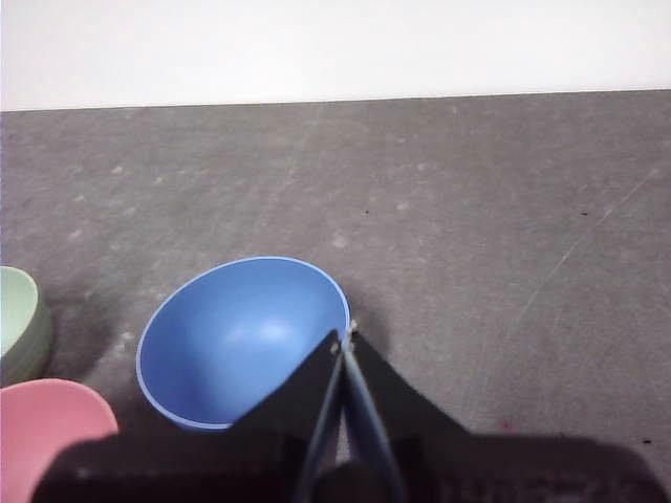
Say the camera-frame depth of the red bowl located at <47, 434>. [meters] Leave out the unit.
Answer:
0.329
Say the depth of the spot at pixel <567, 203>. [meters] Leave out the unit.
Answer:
0.504
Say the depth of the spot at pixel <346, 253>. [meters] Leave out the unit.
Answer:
0.486
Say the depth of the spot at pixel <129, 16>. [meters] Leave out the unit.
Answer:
0.733
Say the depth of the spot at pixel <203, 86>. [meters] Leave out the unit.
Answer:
0.790
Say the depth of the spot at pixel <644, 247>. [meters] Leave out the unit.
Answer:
0.444
